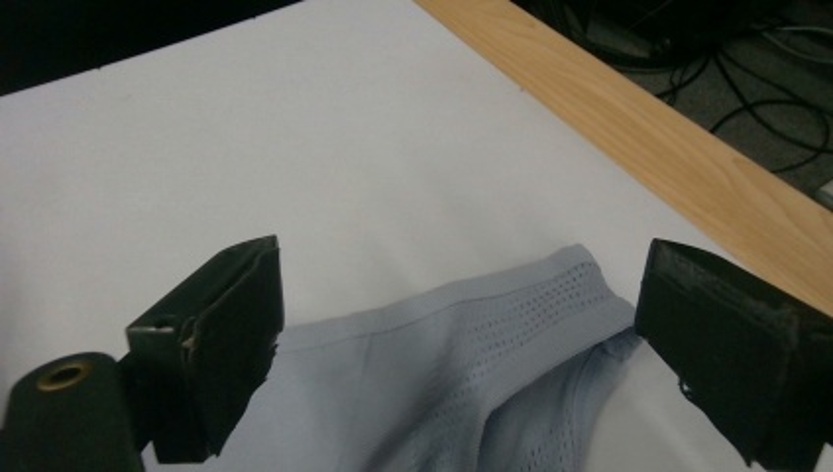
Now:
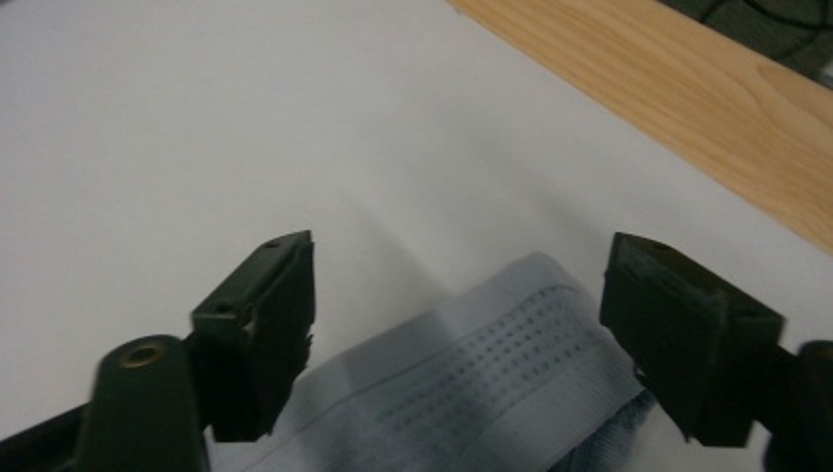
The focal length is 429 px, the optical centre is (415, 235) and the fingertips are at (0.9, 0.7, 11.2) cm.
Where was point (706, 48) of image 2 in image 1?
[697, 140]
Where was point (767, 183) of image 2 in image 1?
[731, 237]
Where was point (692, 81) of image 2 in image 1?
[685, 162]
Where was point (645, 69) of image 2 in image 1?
[652, 148]
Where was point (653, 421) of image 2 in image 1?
[638, 358]
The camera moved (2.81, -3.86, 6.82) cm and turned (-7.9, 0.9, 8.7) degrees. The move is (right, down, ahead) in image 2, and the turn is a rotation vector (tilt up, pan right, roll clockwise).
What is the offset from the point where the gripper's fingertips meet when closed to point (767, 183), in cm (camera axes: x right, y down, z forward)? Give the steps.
Match in image 1: (731, 237)
Lens distortion: small
Without the rotation = (731, 237) rotated by (7.9, -0.9, -8.7) degrees = (718, 130)
Disparity in y = 130 - 183 = -53 px
Pixels from centre = 130 - 235 = -105 px
Depth = (focal length * move down - pixels from centre * move ahead) / disparity = (429 * (-3.86) - (-105) * 6.82) / (-53) = (-1655.94 - (-716.1)) / (-53) = -939.84 / (-53) = 17.7 cm
Right of the camera ≈ 14.7 cm
Down from the camera ≈ -2.2 cm
From the fingertips = (right, down, depth) - fingertips = (14.7, -2.2, 17.7) - (0.9, 0.7, 11.2) = (13.8, -2.9, 6.5) cm
Between the fingers? no
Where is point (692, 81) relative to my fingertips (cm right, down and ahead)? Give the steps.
Match in image 1: (685, 162)
Lens distortion: small
Without the rotation = (685, 162) rotated by (7.9, -0.9, -8.7) degrees = (667, 59)
Disparity in x = 667 - 692 = -25 px
Pixels from centre = 667 - 415 = 252 px
Depth = (focal length * move right - pixels from centre * move ahead) / disparity = (429 * 2.81 - 252 * 6.82) / (-25) = (1205.49 - 1718.64) / (-25) = -513.15 / (-25) = 20.5 cm
Right of the camera ≈ 13.4 cm
Down from the camera ≈ -7.4 cm
From the fingertips = (right, down, depth) - fingertips = (13.4, -7.4, 20.5) - (0.9, 0.7, 11.2) = (12.5, -8.1, 9.3) cm
Between the fingers? no
